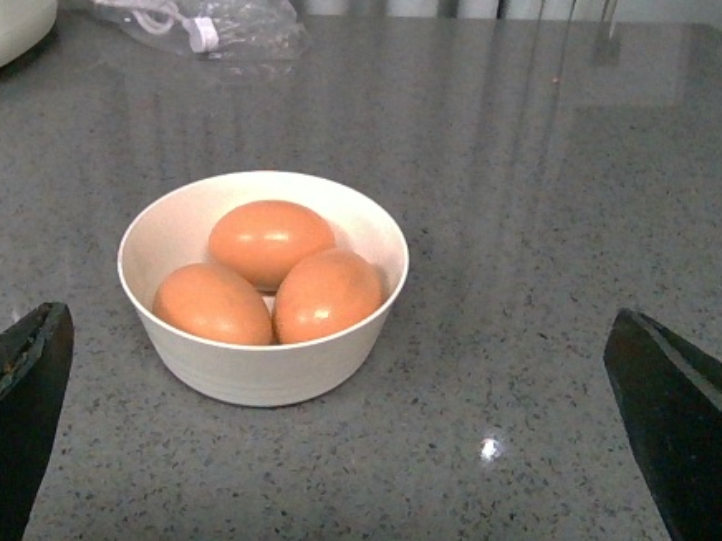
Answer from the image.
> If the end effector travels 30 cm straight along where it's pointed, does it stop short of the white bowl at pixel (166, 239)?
no
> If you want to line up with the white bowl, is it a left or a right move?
To reach the white bowl, the hand has to go left.
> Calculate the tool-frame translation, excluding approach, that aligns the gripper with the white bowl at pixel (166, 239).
The alignment correction needed for the white bowl at pixel (166, 239) in the gripper frame is 5.8 cm to the left and 10.2 cm down.
